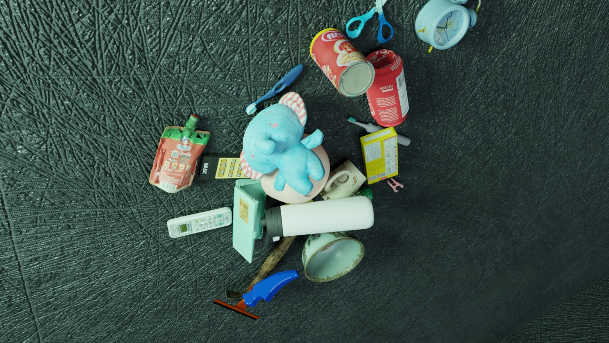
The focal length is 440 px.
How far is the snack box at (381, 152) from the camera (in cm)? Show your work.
Edge pixels: (377, 131), (385, 179)
Physical span across the line of sight ≈ 10.9 cm
Apparent span = √((385 - 377)² + (179 - 131)²) = 49 px
Depth = focal length × physical span / apparent span = 440 × 10.9 / 49 = 97.9 cm
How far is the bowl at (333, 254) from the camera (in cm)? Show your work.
Edge pixels: (301, 255), (363, 255)
Physical span across the line of sight ≈ 15.6 cm
Apparent span = 363 - 301 = 62 px
Depth = focal length × physical span / apparent span = 440 × 15.6 / 62 = 110.7 cm
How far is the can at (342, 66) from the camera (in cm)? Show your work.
Edge pixels: (314, 35), (366, 90)
Physical span across the line of sight ≈ 12.5 cm
Apparent span = √((366 - 314)² + (90 - 35)²) = 76 px
Depth = focal length × physical span / apparent span = 440 × 12.5 / 76 = 72.4 cm
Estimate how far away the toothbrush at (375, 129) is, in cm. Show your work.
Edge pixels: (347, 119), (410, 142)
Physical span across the line of sight ≈ 14.4 cm
Apparent span = √((410 - 347)² + (142 - 119)²) = 67 px
Depth = focal length × physical span / apparent span = 440 × 14.4 / 67 = 94.6 cm
